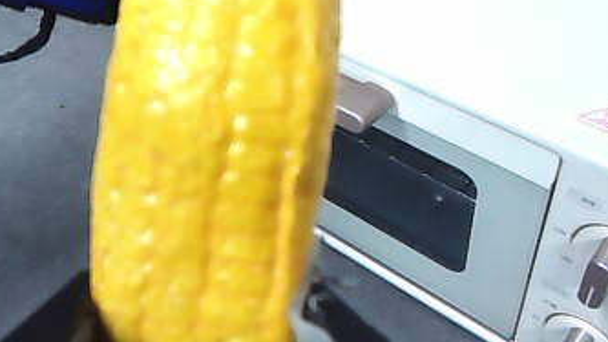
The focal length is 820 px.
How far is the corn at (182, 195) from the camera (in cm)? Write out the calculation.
Real size ≈ 3.2 cm
Endpoints: (93, 190), (317, 203)
Size in the image = √((317 - 93)² + (203 - 190)²) = 224 px
Distance = focal length · real size / size in the image = 820 · 3.2 / 224 = 11.7 cm
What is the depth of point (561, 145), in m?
0.35
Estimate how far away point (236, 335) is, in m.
0.11
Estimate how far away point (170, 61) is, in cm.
10.8
